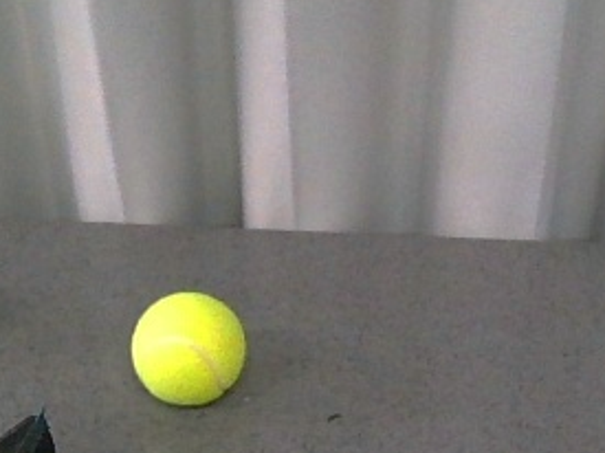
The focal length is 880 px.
So how far is the spot at pixel [135, 102] from the spot at pixel [293, 234], in cm?
=> 16.4cm
So how far is the spot at pixel [603, 155] from the spot at pixel [337, 260], in cm?
=> 24.0cm
So how far is the spot at pixel [75, 399] from the spot at pixel [410, 363], in cm?
=> 21.2cm
I want to know how far the spot at pixel [586, 190] is from the camera. (Unit: cm)
=> 73.3cm
Looking at this photo, is the spot at pixel [337, 260] farther from the camera than the spot at pixel [75, 399]? Write 1 for yes and 0 for no.
=> 1
